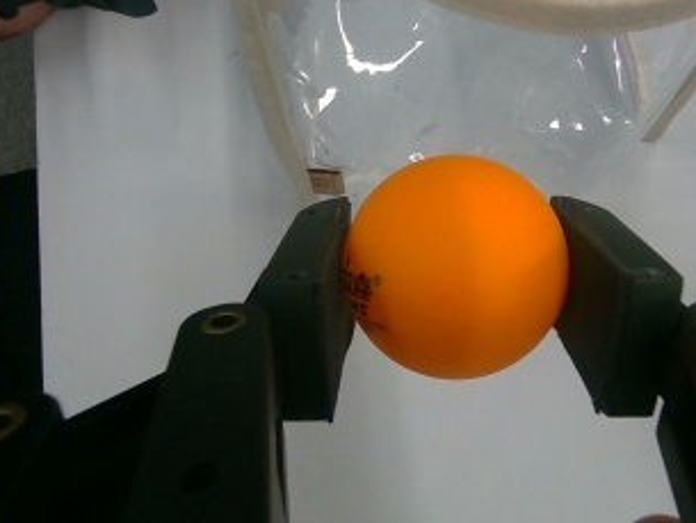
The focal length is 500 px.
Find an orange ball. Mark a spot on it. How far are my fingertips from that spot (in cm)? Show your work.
Where the fingertips would meet: at (453, 277), depth ≈ 11.2 cm
Orange ball: at (457, 243), depth ≈ 8.5 cm
Ahead = object depth - fingertip depth = 8.5 - 11.2 = -2.7 cm
Right of the fingertips ≈ -0.1 cm
Down from the fingertips ≈ -0.7 cm
Distance = sqrt(ahead^2 + right^2 + down^2) = sqrt((-2.7)^2 + (-0.1)^2 + (-0.7)^2) = 2.8 cm
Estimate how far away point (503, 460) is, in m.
0.28
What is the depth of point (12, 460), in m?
0.05
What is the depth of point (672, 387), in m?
0.08
